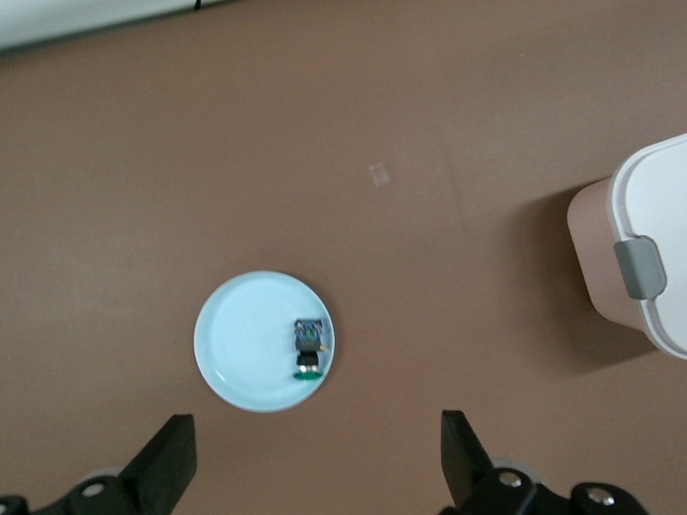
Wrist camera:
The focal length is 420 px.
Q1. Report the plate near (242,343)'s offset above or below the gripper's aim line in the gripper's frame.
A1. You'd move 3.3 in down.

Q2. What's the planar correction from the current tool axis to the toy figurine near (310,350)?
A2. You'd move 1.5 in left and 3.3 in down.

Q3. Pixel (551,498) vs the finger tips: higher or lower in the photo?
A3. In the photo, pixel (551,498) appears lower than the finger tips.

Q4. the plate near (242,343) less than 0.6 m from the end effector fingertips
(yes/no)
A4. Yes.

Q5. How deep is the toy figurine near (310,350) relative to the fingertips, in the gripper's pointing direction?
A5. The toy figurine near (310,350) is 14.6 in ahead.

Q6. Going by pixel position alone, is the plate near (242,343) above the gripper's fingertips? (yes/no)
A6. Yes.

